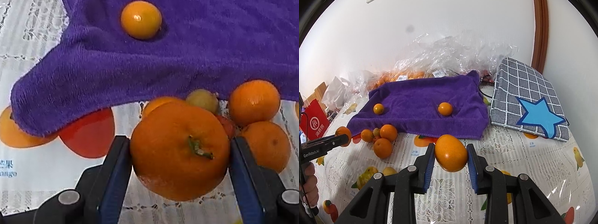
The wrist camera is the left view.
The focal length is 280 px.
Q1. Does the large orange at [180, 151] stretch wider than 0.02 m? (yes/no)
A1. Yes

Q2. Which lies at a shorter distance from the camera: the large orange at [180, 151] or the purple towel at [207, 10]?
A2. large orange

